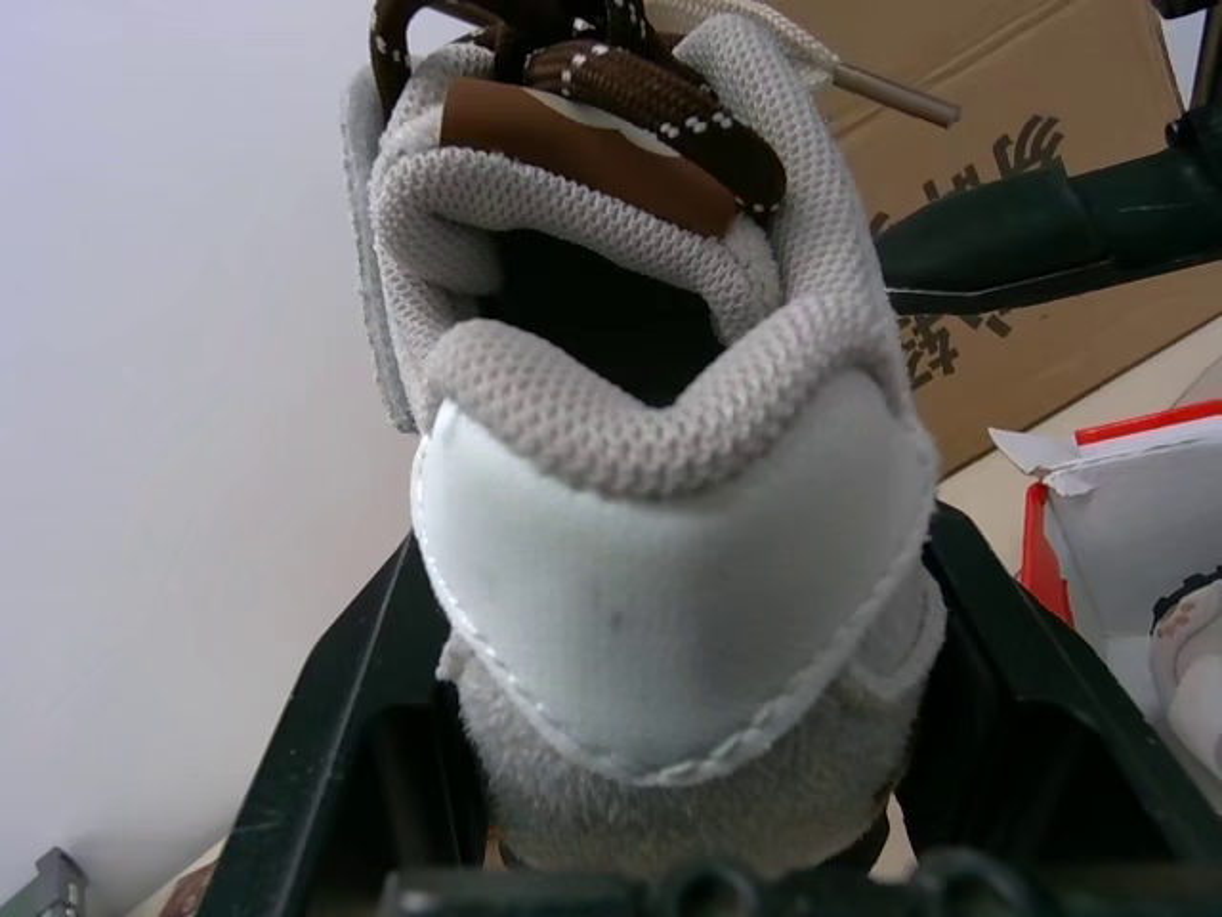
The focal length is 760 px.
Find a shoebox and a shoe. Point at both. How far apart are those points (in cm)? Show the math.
Shoebox: pixel (1058, 85), depth ≈ 42.6 cm
Shoe: pixel (684, 501), depth ≈ 5.4 cm
Offset across the image ≈ 33.4 cm
Depth offset = 42.6 - 5.4 = 37.2 cm
Distance = √(offset across the image² + depth offset²) = √(33.4² + 37.2²) = 50.0 cm
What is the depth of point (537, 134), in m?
0.06
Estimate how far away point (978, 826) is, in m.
0.06
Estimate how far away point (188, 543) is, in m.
0.55
